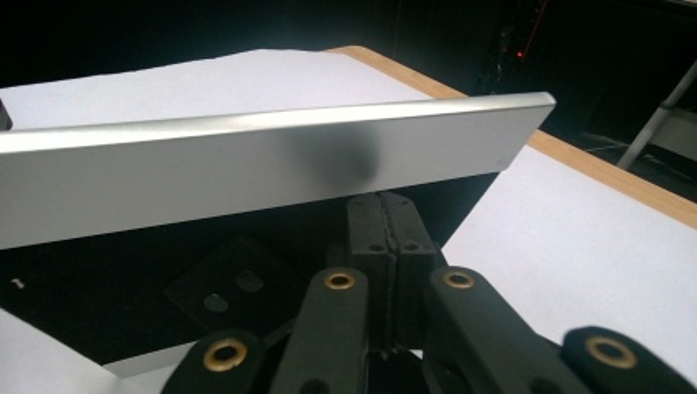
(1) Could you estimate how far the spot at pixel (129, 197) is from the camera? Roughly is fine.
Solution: It's 4 in away.
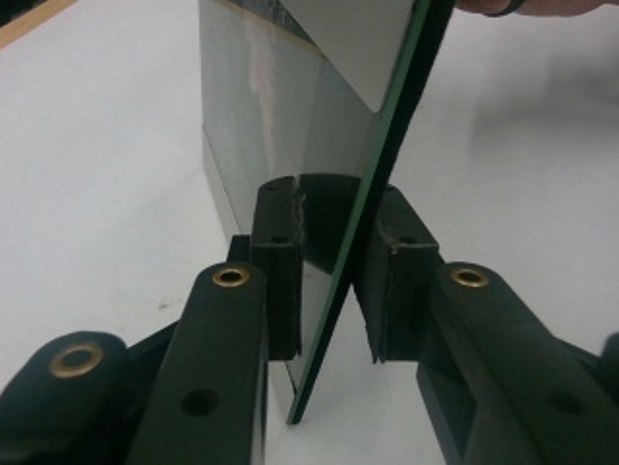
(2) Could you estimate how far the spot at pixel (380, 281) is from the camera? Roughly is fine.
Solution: It's 3 in away.
